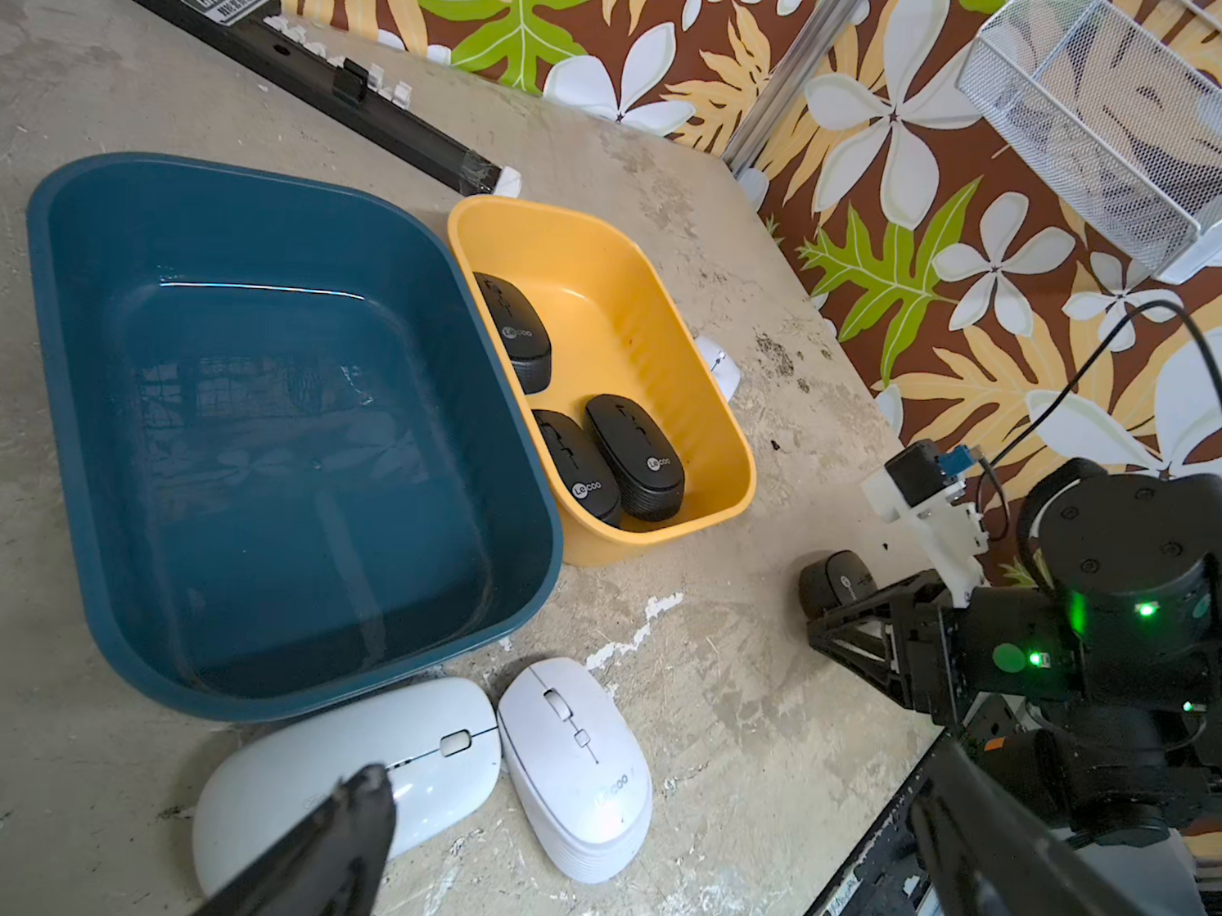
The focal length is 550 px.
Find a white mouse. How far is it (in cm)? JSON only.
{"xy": [571, 748], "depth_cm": 26.1}
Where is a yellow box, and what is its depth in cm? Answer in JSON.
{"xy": [576, 268], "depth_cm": 44.5}
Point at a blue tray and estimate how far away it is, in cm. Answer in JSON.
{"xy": [314, 516], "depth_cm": 27.0}
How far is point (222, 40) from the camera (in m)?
0.375
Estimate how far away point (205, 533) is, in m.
0.241
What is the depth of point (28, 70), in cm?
29.9
